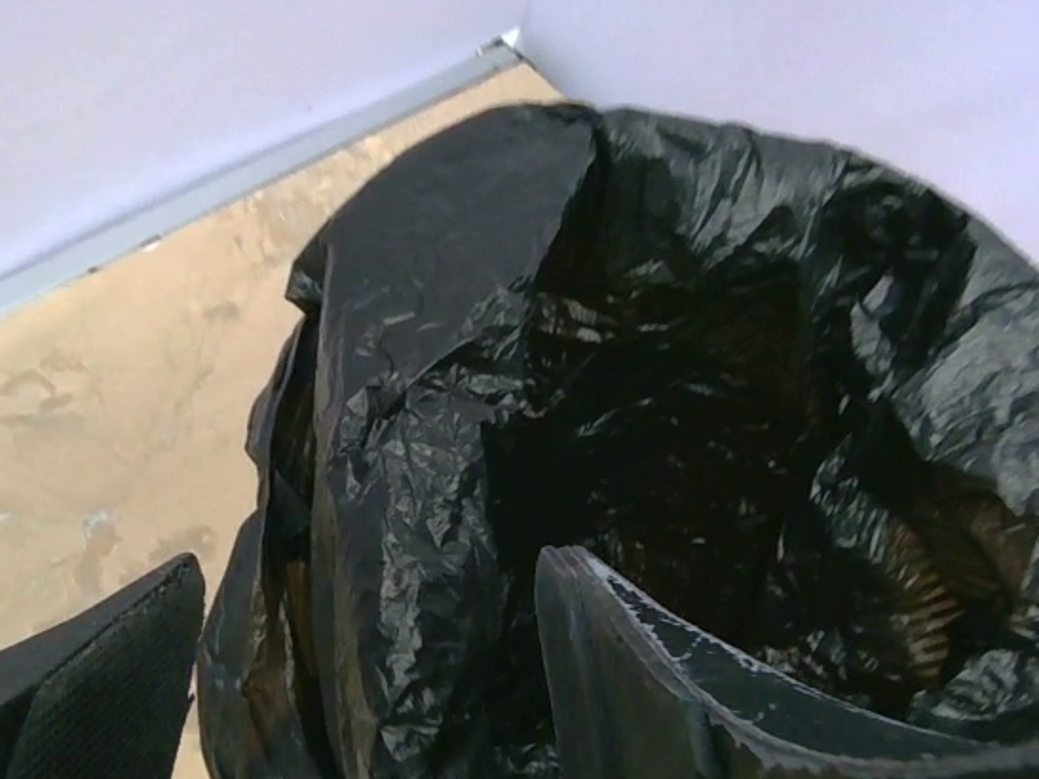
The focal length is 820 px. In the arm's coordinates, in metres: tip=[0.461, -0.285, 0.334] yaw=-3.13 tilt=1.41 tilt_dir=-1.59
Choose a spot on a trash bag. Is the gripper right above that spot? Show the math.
Trash bag: pixel (673, 350)
Spot straight below the gripper: (378, 571)
Error right in the picture: about 0.121 m
Error up in the picture: about 0.128 m
Picture right, in the arm's axes = (cos(yaw), sin(yaw)) = (cos(-3.13), sin(-3.13)) = (-1.000, -0.012)
Picture up, in the arm's axes = (-sin(yaw), cos(yaw)) = (0.012, -1.000)
Move = error right * picture right + error up * picture up = 0.121 * (-1.000, -0.012) + 0.128 * (0.012, -1.000) = (-0.119, -0.129) m
Target = tip + move = (0.461, -0.285) + (-0.119, -0.129) = (0.342, -0.414) m
Length of the move = sqrt((-0.119)^2 + (-0.129)^2) = 0.176 m
Lined up (within 0.02 m)? 0.176 >= 0.02, so no
